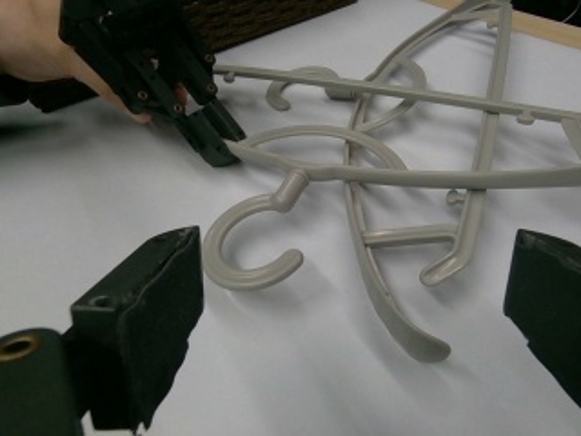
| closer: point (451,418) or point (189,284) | point (189,284) |
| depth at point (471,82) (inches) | 12.7 |
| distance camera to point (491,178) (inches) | 8.2 |
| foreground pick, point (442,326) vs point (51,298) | point (442,326) |
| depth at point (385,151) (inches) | 9.9 |
